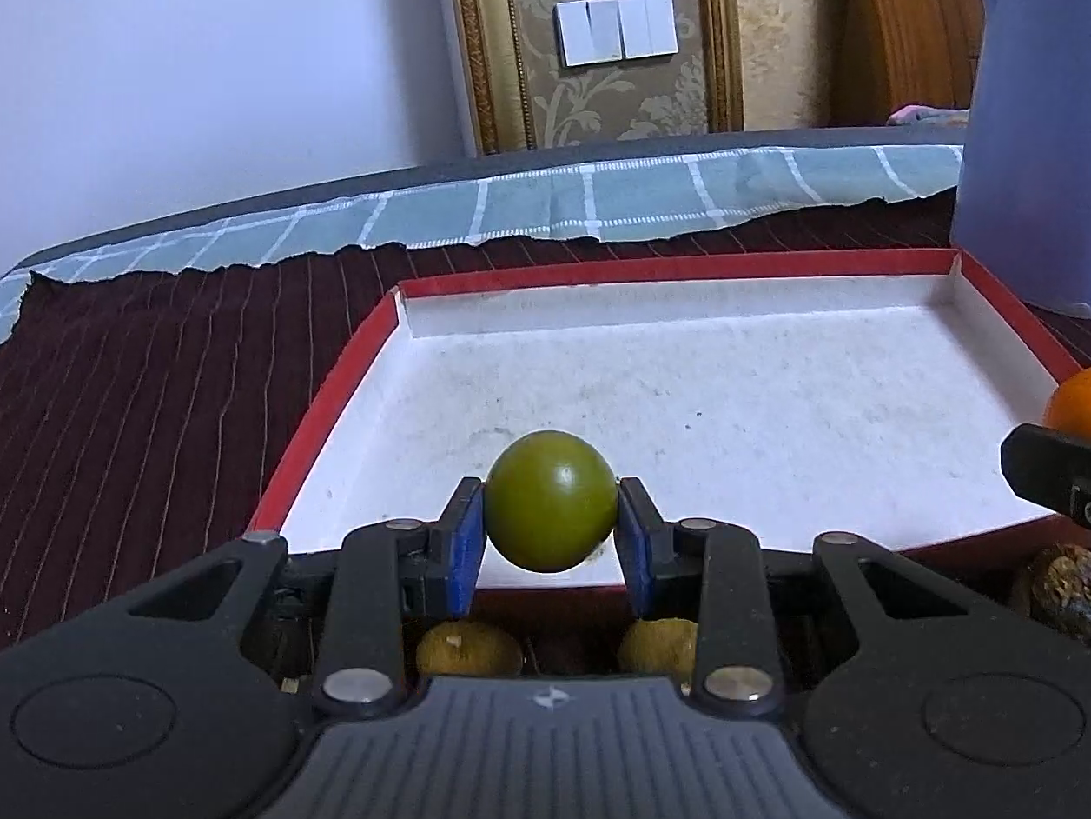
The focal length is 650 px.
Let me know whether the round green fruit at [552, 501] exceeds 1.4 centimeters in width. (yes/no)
yes
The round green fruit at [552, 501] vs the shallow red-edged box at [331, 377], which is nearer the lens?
the round green fruit
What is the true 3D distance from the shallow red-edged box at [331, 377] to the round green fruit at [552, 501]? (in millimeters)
approximately 166 millimeters
